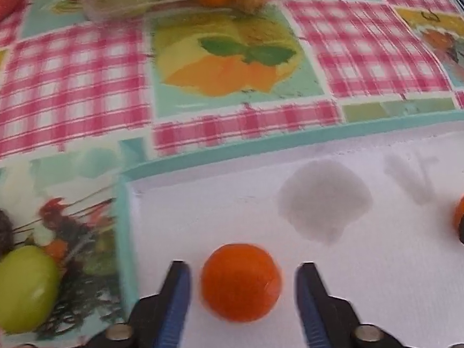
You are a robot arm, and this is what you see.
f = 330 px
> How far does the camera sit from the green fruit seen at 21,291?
131 mm
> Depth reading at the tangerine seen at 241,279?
140 mm
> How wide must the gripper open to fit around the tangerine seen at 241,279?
36 mm
